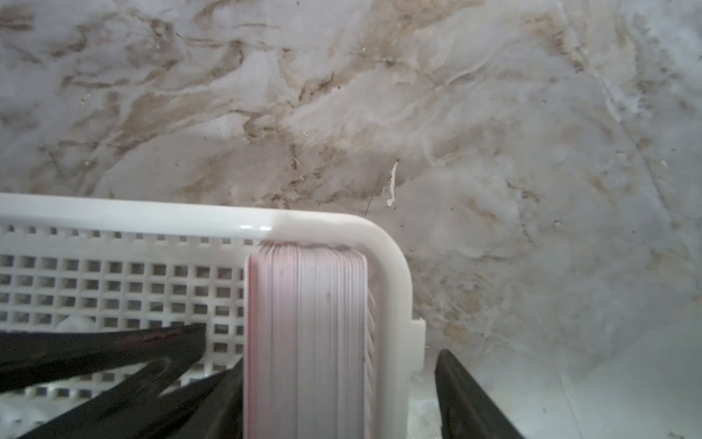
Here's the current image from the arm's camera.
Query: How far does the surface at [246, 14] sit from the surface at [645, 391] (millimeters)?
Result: 233 mm
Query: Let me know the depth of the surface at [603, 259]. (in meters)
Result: 0.124 m
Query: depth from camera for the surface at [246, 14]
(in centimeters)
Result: 12.4 cm
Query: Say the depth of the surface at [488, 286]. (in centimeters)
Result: 12.5 cm
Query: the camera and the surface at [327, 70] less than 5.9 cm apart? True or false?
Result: false
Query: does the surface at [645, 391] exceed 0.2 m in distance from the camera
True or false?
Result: false
